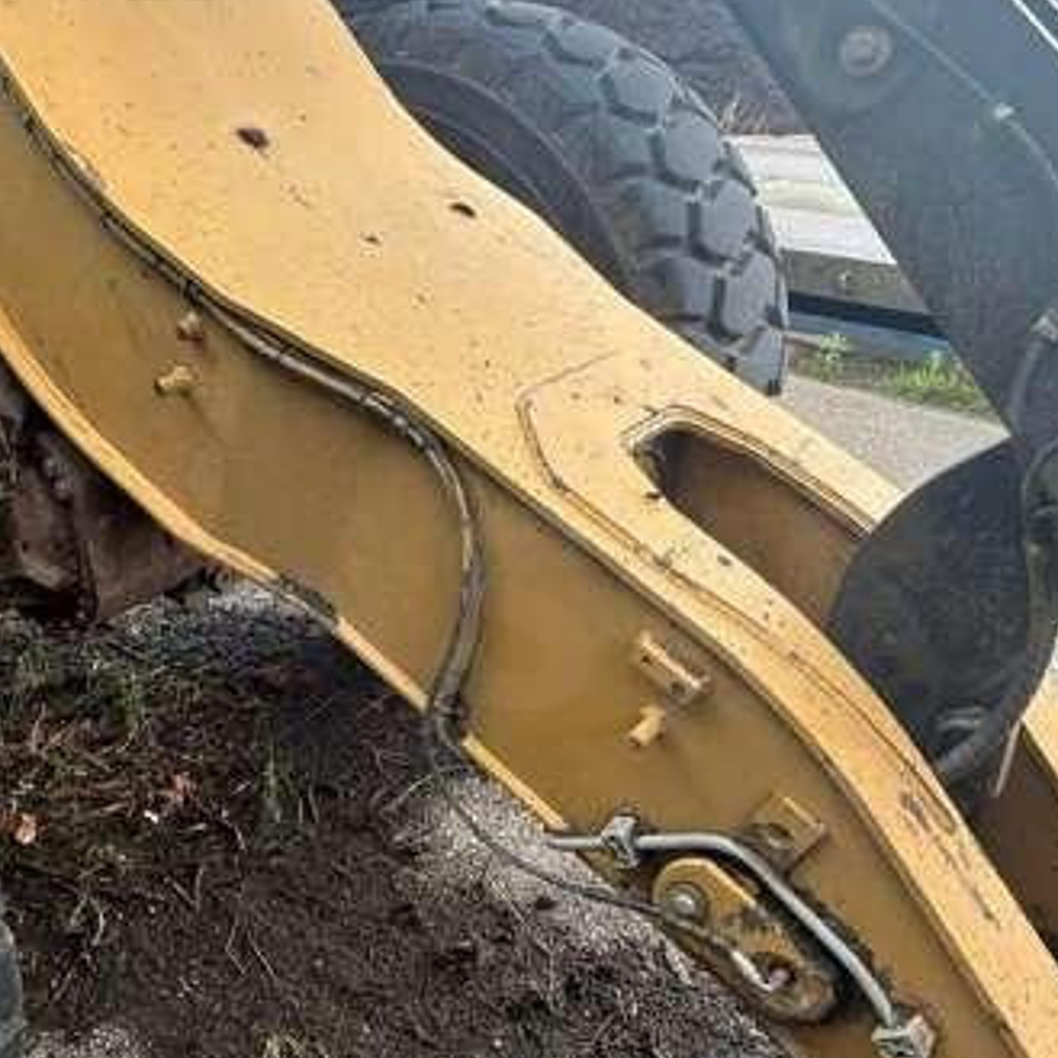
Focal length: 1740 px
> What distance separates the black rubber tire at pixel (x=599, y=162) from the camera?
3.3 m
